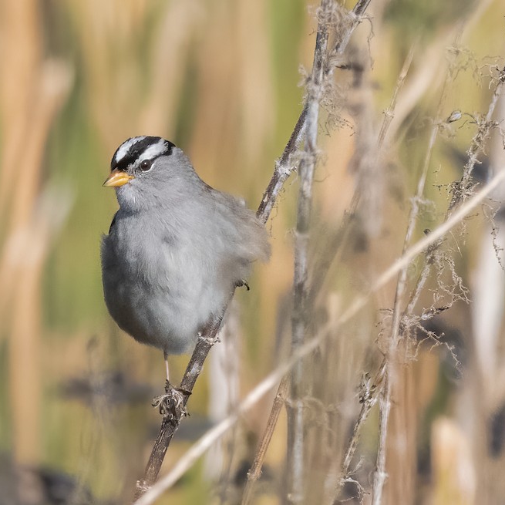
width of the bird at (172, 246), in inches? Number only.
2.5

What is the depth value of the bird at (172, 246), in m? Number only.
0.577

